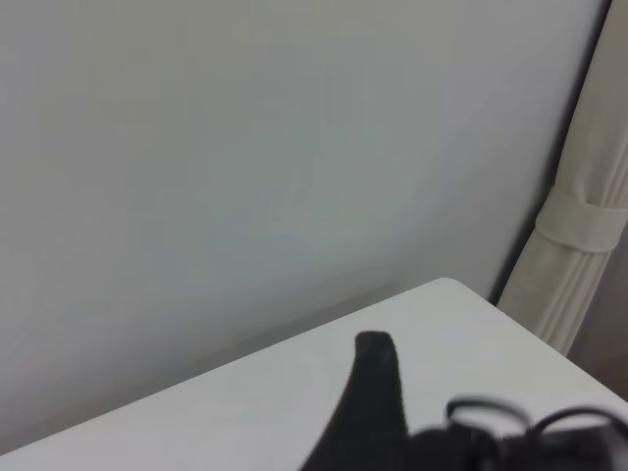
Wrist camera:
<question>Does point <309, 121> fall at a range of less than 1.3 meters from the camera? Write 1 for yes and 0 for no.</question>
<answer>1</answer>
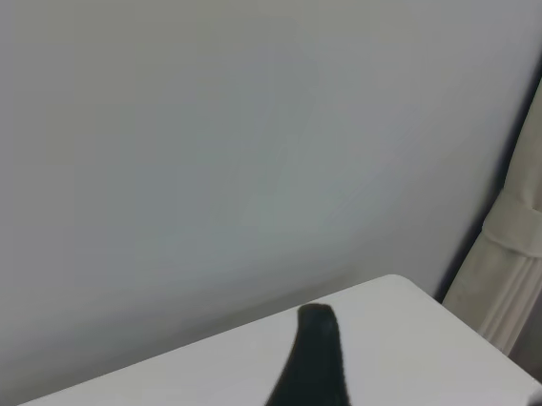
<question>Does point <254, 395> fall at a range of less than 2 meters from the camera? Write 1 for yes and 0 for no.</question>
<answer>1</answer>
